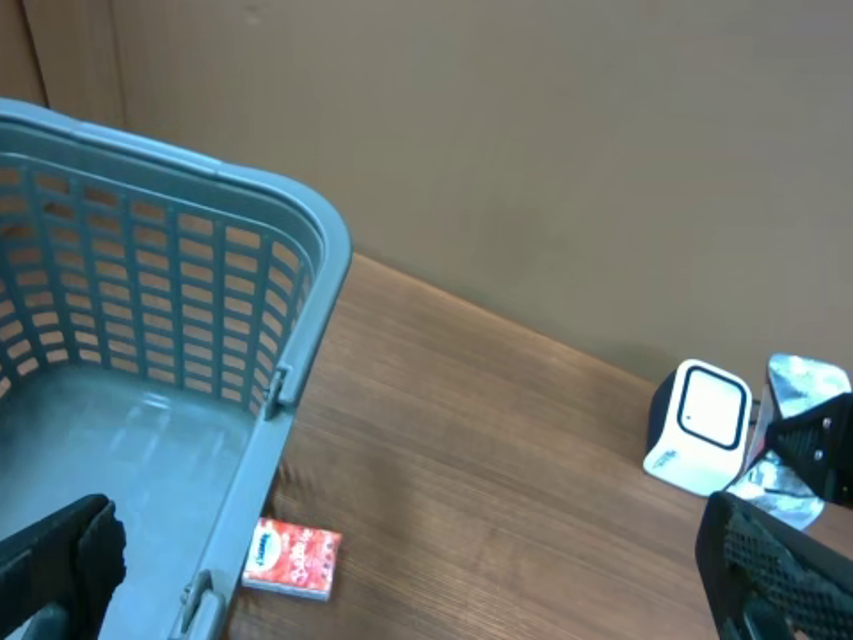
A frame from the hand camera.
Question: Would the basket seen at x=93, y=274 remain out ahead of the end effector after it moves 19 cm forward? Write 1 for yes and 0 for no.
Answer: 1

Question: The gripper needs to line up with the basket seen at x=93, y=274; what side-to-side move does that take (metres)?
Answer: left: 0.251 m

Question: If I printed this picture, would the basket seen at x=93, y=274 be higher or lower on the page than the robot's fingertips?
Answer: higher

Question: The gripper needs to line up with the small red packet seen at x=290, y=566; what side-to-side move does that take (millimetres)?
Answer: left: 99 mm

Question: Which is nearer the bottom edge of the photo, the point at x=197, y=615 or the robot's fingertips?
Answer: the point at x=197, y=615

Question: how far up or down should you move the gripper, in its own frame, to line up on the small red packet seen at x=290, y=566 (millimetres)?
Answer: down: 313 mm

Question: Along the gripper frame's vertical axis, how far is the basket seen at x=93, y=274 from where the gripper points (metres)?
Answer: down: 0.093 m

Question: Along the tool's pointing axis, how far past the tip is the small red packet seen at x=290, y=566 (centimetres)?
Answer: around 26.2 cm

